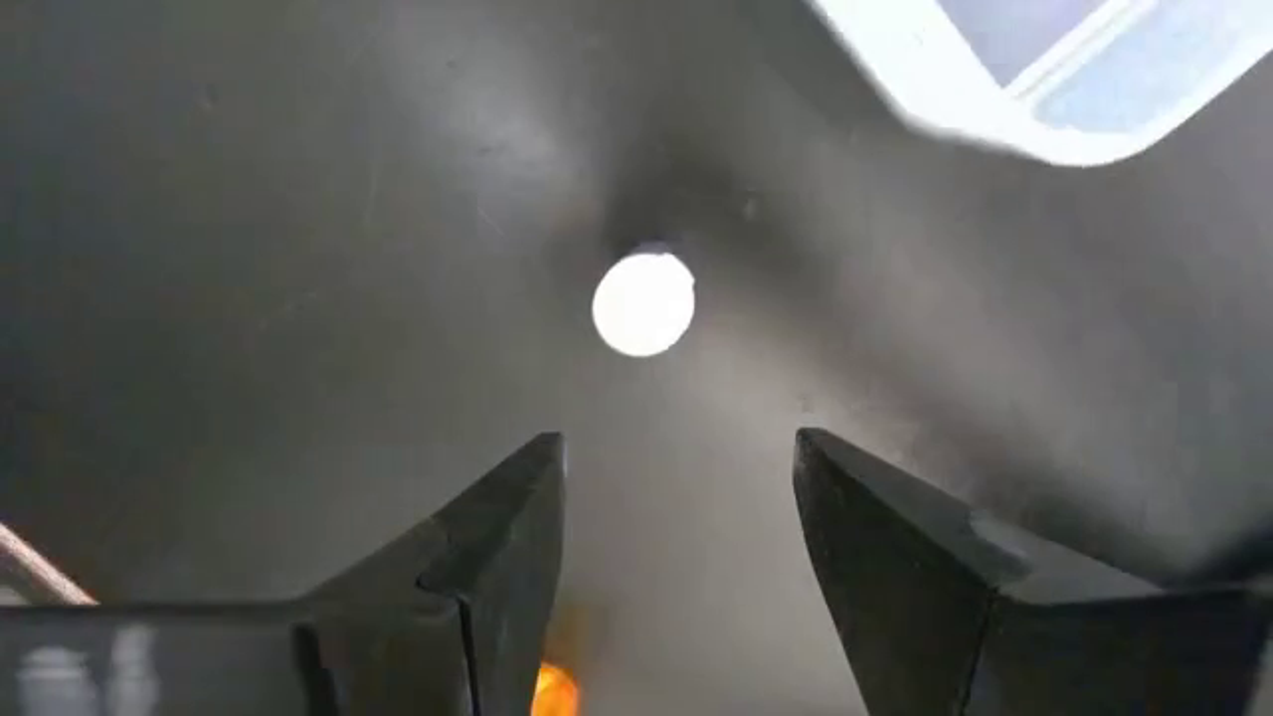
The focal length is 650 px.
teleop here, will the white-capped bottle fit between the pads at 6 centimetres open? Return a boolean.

true

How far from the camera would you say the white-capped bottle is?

18.2 centimetres

